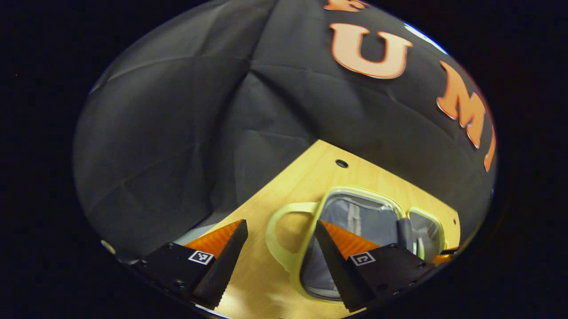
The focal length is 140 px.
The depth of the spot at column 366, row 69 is 35.7 centimetres.
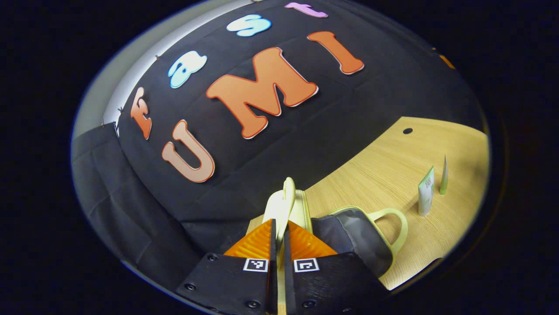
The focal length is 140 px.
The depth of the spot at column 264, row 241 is 9.3 centimetres.
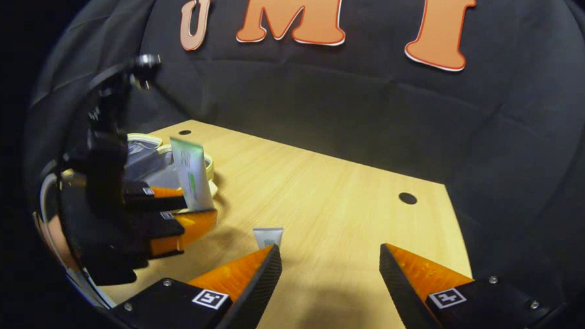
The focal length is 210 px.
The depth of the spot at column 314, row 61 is 50.5 centimetres.
